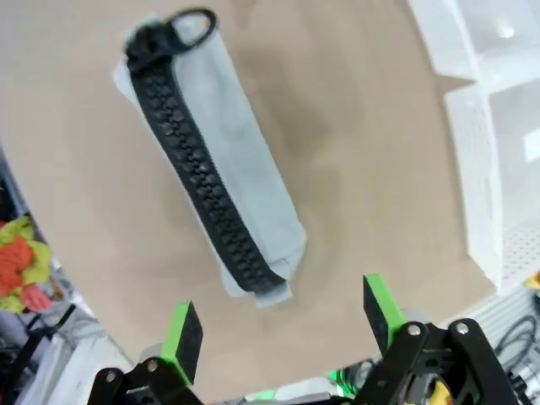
A straight line from the surface at x=60, y=107 to the surface at x=349, y=119 would be 10 in long.
A straight line from the surface at x=157, y=252 to the surface at x=421, y=325 would be 9 in long.
A straight line from the surface at x=129, y=12 to the surface at x=187, y=159 would be 6 in long.
The depth of the surface at x=421, y=325 is 3 in.
